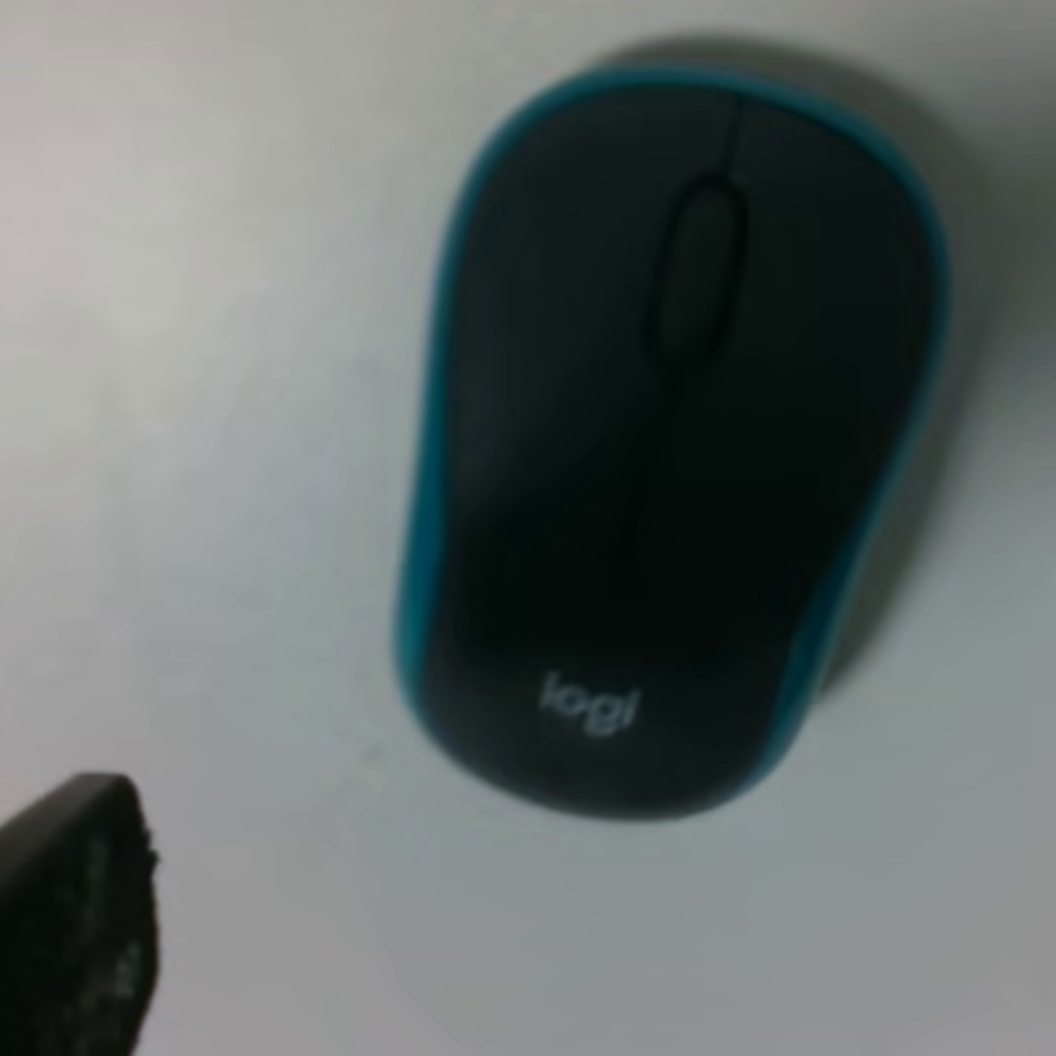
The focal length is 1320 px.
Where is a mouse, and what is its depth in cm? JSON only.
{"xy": [691, 309], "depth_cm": 14.5}
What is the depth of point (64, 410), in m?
0.19
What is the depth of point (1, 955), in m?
0.09
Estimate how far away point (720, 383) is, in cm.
14.6
